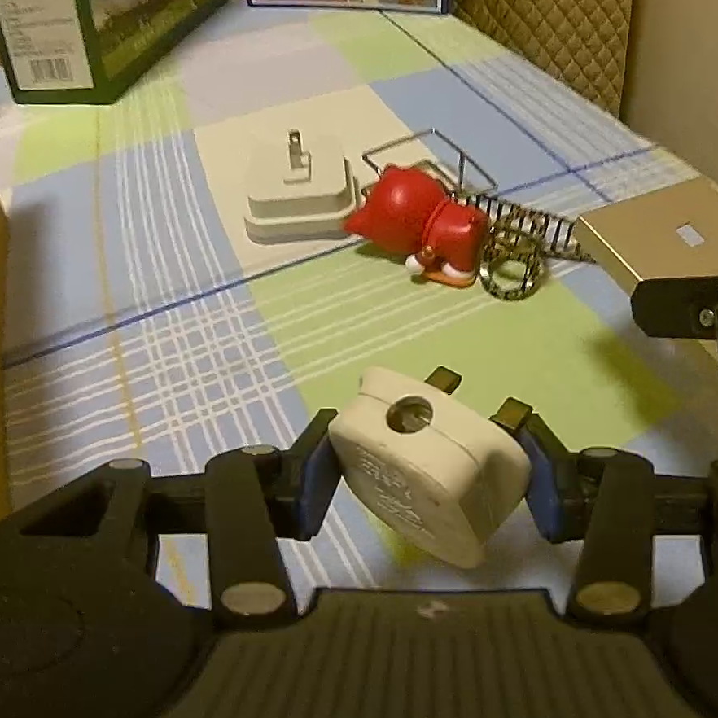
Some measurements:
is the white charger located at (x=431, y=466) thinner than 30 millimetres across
no
